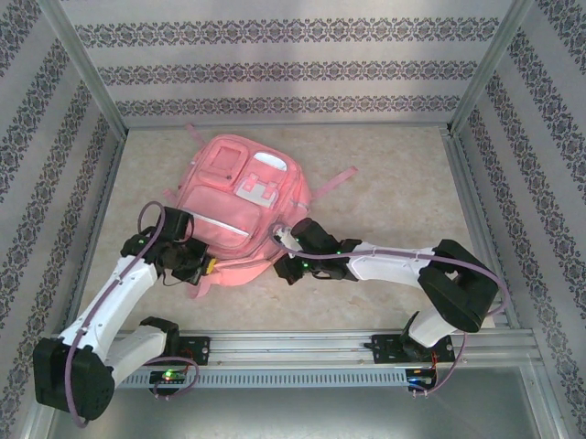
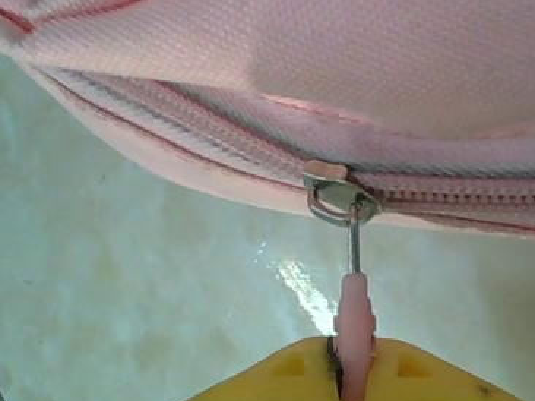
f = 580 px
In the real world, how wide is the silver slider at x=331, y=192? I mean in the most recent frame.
14 millimetres

